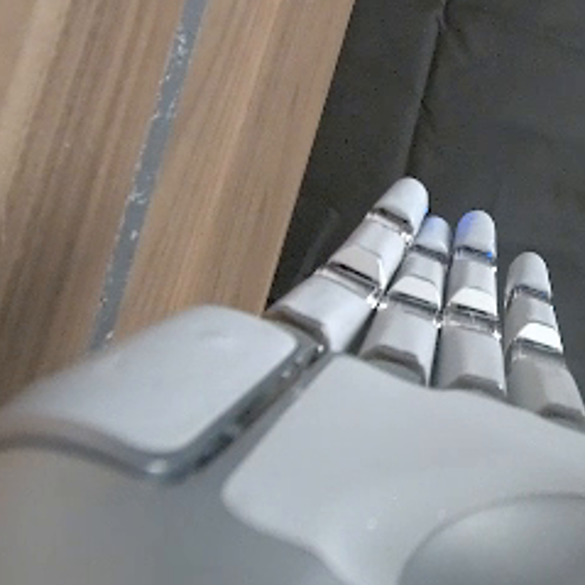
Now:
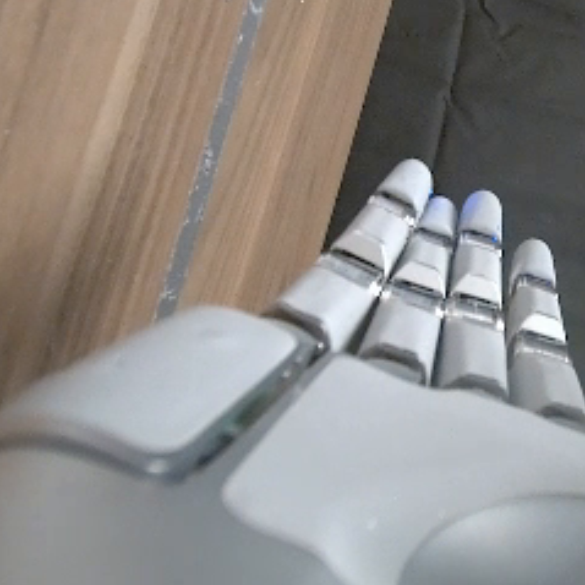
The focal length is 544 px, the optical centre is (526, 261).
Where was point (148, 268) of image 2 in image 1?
[113, 161]
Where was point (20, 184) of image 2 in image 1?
out of view
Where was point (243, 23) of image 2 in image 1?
out of view
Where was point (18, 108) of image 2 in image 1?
out of view
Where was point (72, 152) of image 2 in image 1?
[17, 1]
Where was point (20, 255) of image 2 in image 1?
out of view
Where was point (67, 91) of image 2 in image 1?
out of view
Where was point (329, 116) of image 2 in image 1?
[313, 25]
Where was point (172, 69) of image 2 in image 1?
out of view
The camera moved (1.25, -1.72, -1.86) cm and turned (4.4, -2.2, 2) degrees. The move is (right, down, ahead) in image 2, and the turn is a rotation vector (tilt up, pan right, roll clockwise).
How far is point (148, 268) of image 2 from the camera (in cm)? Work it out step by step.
Match in image 1: (113, 161)
Lens distortion: small, but non-square pixels can throw off triangulation
Depth ≈ 24.5 cm
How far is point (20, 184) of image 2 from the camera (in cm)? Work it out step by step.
Match in image 1: out of view, so can't triangulate
Depth ≈ 16.6 cm
